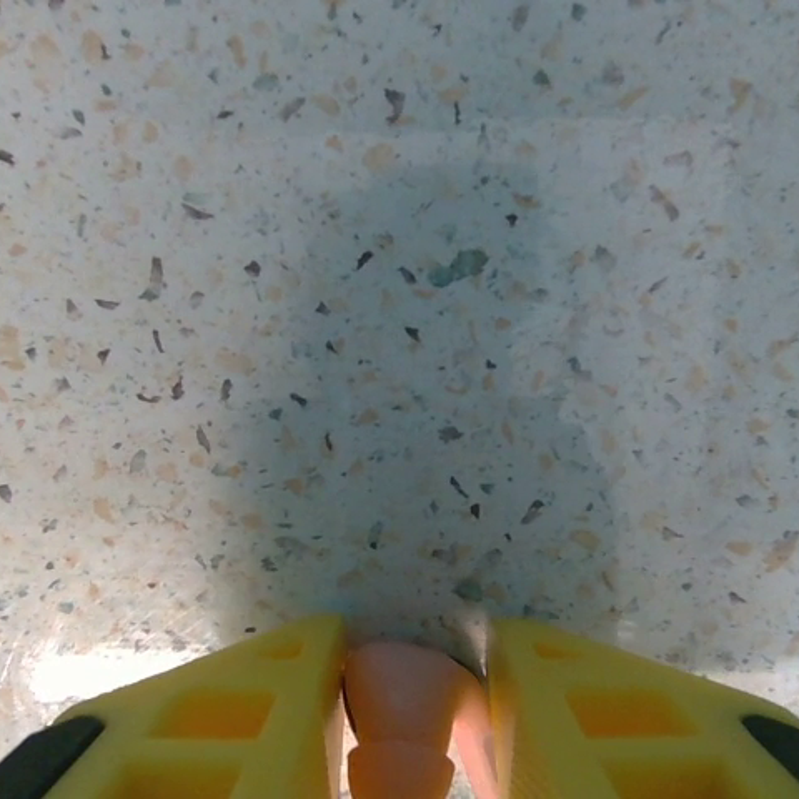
Estimate depth: the gripped coral-red earbud at x=401, y=724. I need it in inches. A rough figure will do.
Answer: ~3 in
